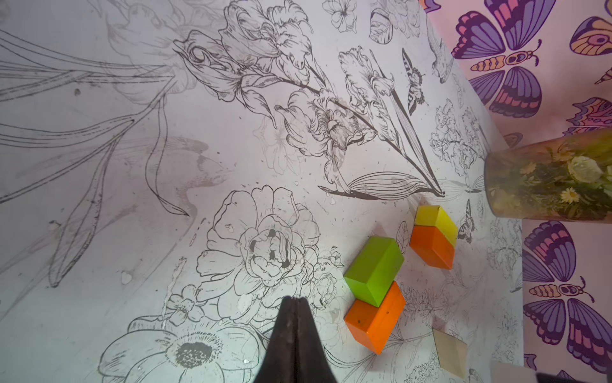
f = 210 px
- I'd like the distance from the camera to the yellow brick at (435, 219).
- 0.284 metres
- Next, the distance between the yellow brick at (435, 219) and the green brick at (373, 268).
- 0.136 metres
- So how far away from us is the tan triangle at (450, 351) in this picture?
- 0.294 metres
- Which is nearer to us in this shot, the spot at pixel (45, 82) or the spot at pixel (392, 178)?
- The spot at pixel (45, 82)
